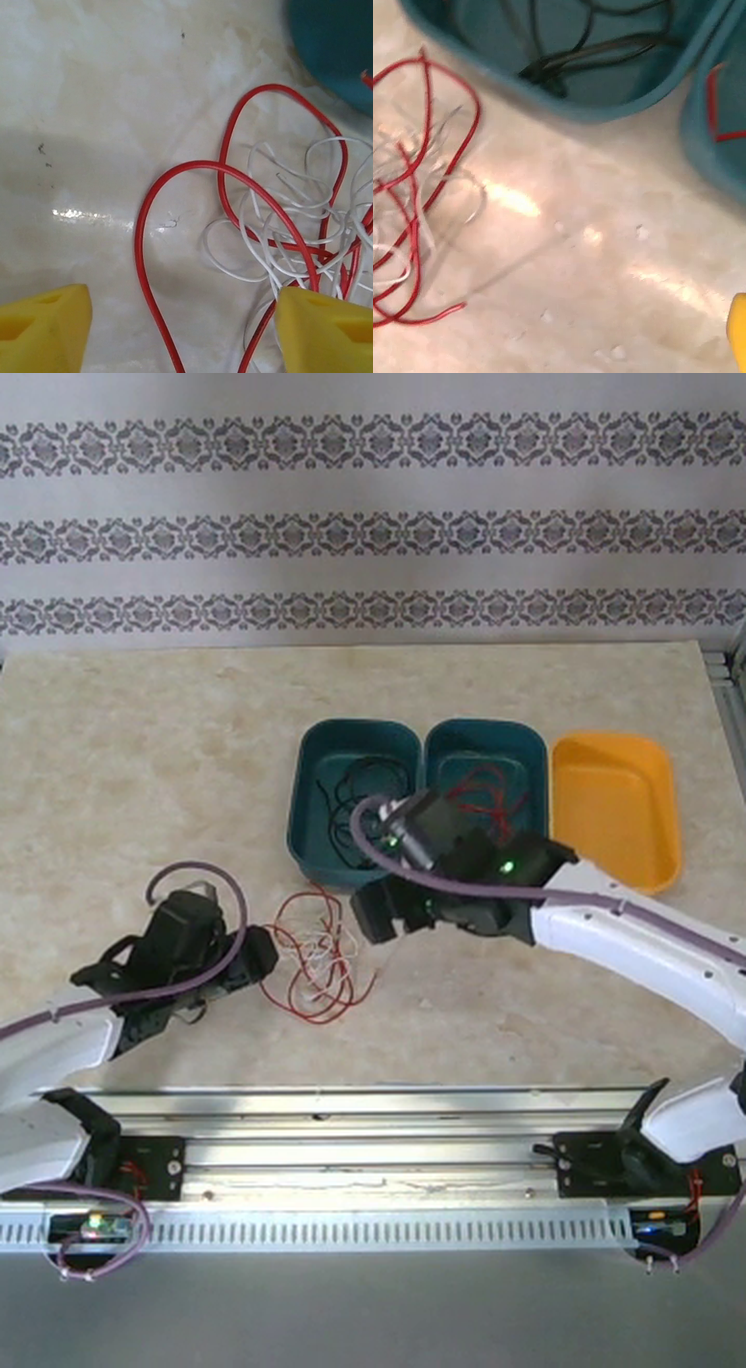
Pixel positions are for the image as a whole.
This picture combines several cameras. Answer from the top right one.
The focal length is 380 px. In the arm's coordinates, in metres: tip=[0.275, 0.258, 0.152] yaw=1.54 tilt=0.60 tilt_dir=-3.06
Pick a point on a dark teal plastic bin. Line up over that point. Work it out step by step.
Dark teal plastic bin: at (454, 3)
Going straight down, the gripper lands at: (558, 260)
Gap right in the image ≈ -0.066 m
Gap up in the image ≈ 0.166 m
Image right, in the arm's axes = (cos(yaw), sin(yaw)) = (cos(1.54), sin(1.54)) = (0.031, 1.000)
Image up, in the arm's axes = (-sin(yaw), cos(yaw)) = (-1.000, 0.031)
Move = gap right · image right + gap up · image up = -0.066 · (0.031, 1.000) + 0.166 · (-1.000, 0.031) = (-0.168, -0.061) m
New position = tip + move = (0.275, 0.258) + (-0.168, -0.061) = (0.107, 0.197) m
Distance to move = √((-0.168)² + (-0.061)²) = 0.179 m
Lined up already (within 0.02 m)? 0.179 ≥ 0.02, so no
